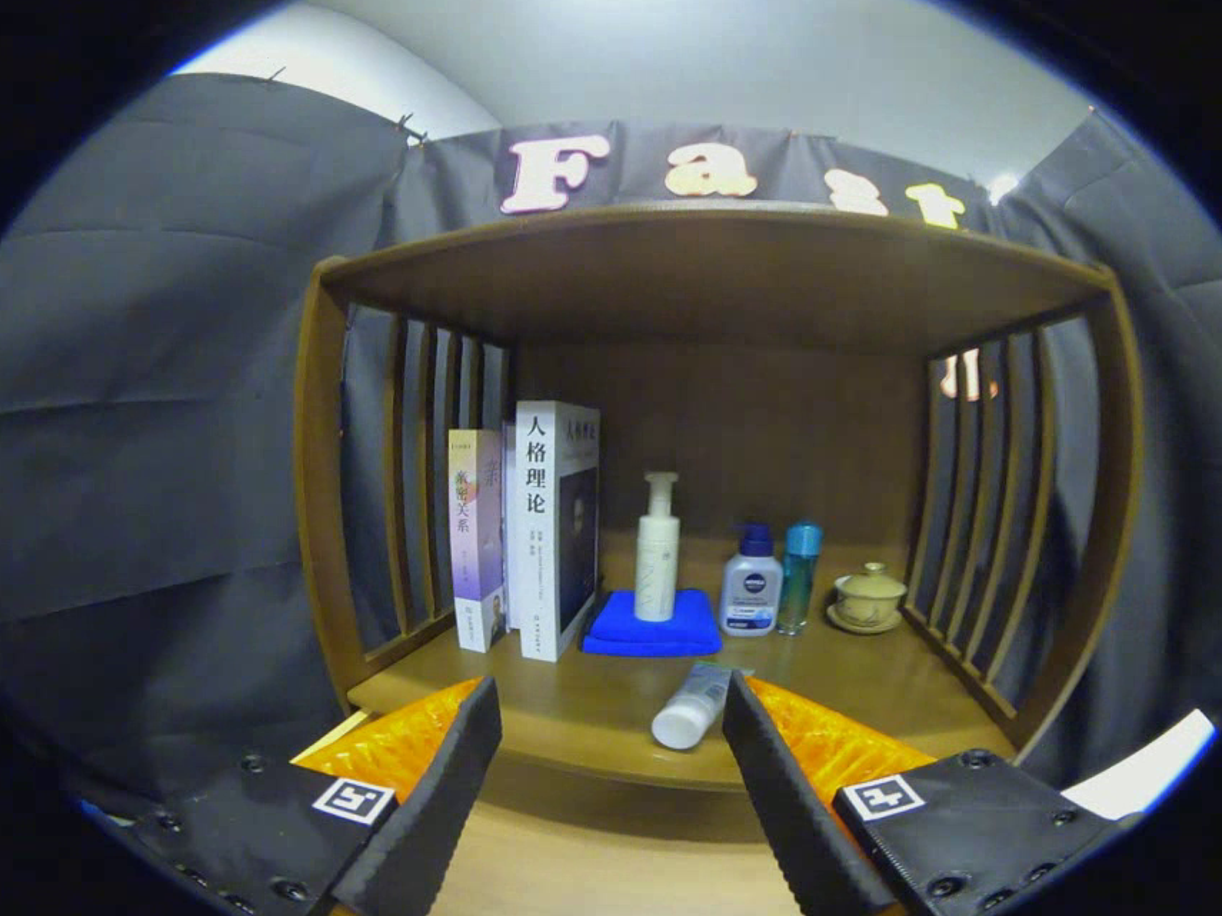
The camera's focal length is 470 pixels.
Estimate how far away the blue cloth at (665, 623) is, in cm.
47.0
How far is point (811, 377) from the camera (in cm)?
51.5
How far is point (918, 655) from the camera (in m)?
0.393
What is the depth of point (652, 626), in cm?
43.9
